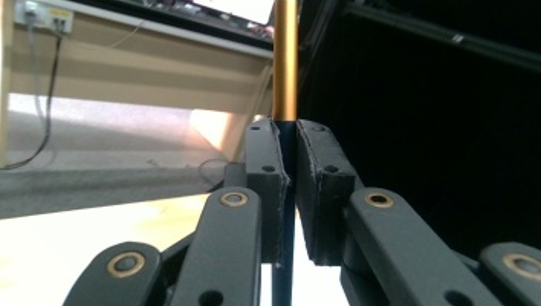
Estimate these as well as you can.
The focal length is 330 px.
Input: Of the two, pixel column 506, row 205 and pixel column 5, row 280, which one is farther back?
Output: Pixel column 506, row 205.
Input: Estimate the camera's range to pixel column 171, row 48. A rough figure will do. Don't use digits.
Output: One hundred forty-four centimetres.
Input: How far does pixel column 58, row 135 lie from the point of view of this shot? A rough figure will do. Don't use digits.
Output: One hundred sixty-four centimetres.
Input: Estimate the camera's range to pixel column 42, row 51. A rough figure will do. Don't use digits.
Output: One hundred fifteen centimetres.
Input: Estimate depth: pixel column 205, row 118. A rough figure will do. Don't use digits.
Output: Two hundred twenty-eight centimetres.
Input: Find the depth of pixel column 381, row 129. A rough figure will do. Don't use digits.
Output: One hundred twenty-seven centimetres.
